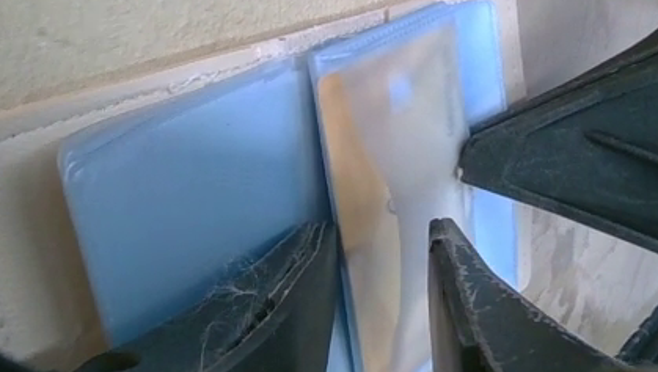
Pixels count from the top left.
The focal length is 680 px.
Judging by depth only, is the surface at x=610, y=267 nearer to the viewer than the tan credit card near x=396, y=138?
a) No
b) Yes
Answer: a) No
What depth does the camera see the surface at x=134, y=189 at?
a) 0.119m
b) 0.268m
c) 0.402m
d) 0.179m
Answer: a) 0.119m
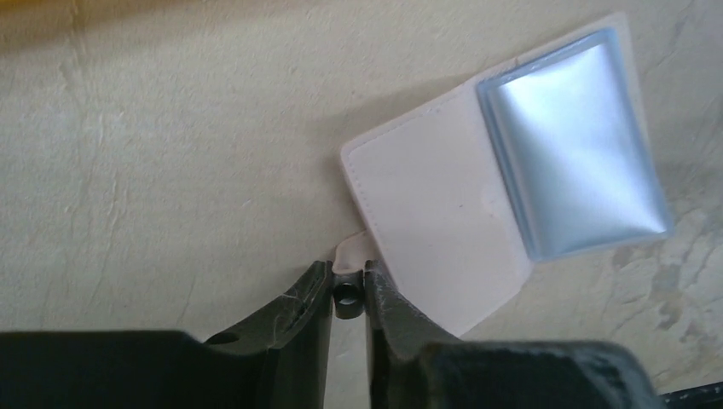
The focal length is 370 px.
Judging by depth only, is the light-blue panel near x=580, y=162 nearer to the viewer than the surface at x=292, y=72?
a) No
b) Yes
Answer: a) No
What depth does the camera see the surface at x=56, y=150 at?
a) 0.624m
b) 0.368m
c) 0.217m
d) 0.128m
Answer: d) 0.128m
